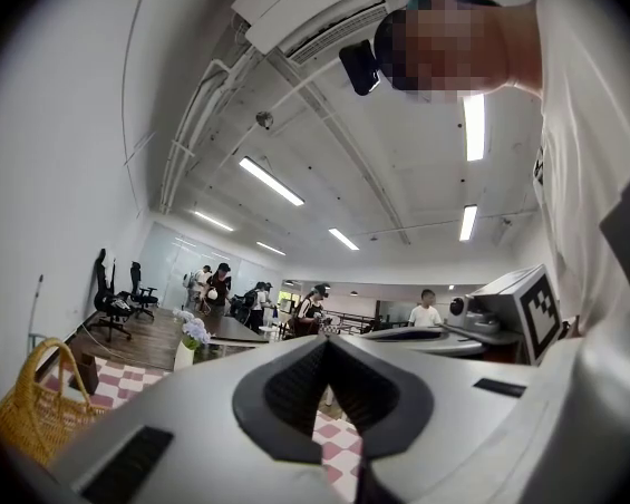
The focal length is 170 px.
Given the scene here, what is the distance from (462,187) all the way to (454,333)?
3334 millimetres

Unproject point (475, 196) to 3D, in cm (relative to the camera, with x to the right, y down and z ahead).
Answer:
(286.1, -100.3, 222.8)

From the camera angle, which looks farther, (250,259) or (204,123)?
(250,259)

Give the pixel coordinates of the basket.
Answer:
[32, 413]

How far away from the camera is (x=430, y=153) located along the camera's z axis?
186.2 cm

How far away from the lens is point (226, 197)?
446.2 centimetres

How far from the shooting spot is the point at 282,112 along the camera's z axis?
1906 millimetres

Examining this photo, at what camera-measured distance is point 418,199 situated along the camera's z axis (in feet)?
9.24

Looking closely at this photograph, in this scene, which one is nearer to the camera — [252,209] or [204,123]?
[204,123]

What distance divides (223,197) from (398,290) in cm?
572.8

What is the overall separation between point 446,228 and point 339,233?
104.33 inches

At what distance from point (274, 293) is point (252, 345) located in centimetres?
455.4

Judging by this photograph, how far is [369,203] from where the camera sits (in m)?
3.47

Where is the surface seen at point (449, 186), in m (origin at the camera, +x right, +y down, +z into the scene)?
(2.260, -1.111, 2.272)

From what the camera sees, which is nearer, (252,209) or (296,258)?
(252,209)

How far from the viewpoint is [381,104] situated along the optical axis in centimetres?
146.4

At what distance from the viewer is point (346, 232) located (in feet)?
16.30

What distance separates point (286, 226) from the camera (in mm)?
5512
